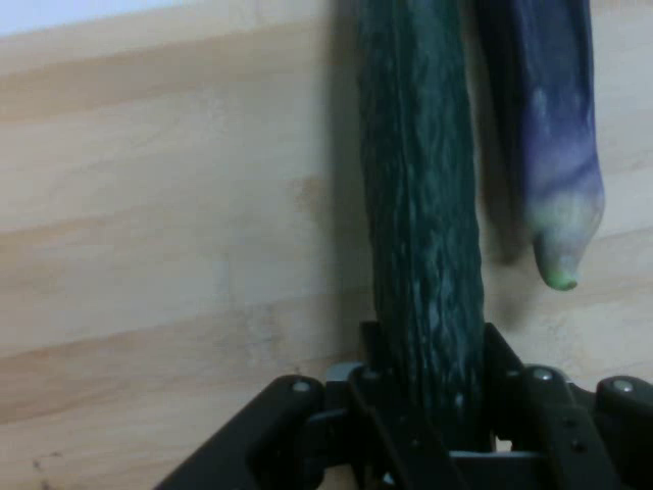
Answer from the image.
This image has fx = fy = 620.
depth of the point at x=189, y=357
=> ~22.5 cm
How far into the scene is the point at x=5, y=278, counting from the camera?
=> ~23.4 cm
How far is the point at x=558, y=317 from where the picture was taken?
=> ~22.6 cm
Is the gap between the camera and the point at x=146, y=456 smaller than 32 cm?
=> yes
Quick one: depth of the point at x=492, y=280?
=> ~23.0 cm
Depth reading at the point at x=612, y=201?
=> ~23.8 cm
